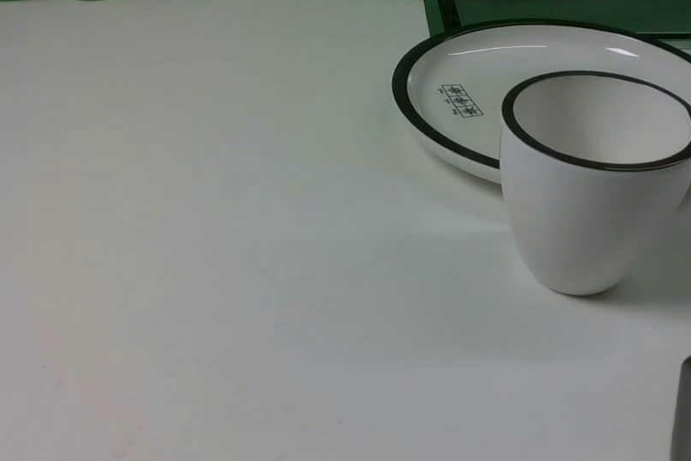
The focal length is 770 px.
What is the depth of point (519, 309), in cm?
31.6
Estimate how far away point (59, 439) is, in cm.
25.7
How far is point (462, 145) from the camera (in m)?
0.41
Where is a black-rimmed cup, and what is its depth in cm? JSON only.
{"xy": [604, 136], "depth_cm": 33.0}
